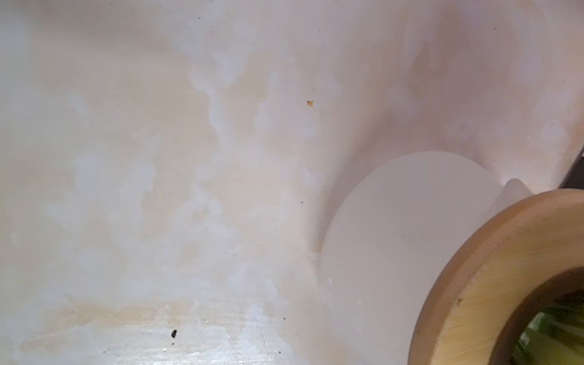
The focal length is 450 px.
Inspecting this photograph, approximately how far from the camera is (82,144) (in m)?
0.179

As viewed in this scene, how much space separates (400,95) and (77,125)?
12.8 centimetres

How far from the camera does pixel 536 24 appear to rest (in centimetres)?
20.7

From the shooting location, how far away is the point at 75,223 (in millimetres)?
184

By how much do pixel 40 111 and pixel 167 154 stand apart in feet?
0.136

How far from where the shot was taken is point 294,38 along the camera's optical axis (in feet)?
0.610

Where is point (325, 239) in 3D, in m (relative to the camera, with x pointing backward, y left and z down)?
(-0.203, -0.017, 0.024)

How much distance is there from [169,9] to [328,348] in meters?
0.157

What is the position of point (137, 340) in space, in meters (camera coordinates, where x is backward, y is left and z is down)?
(-0.199, 0.063, 0.063)

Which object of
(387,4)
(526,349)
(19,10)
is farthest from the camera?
(387,4)

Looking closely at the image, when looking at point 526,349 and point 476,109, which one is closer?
point 526,349

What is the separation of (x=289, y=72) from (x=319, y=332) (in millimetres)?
116

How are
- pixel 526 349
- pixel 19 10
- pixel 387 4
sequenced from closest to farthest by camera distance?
pixel 526 349 < pixel 19 10 < pixel 387 4

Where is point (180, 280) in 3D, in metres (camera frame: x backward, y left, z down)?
(-0.197, 0.045, 0.039)

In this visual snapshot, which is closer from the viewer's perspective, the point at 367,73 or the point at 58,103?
the point at 58,103

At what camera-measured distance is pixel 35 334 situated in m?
0.190

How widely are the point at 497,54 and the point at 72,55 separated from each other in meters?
0.177

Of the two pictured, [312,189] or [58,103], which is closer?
[58,103]

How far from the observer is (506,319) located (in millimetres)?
117

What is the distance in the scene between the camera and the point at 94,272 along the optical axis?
0.622 feet

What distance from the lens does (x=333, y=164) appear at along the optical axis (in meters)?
0.200

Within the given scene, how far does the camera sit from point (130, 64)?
0.579ft

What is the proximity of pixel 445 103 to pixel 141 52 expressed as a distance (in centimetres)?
12.9
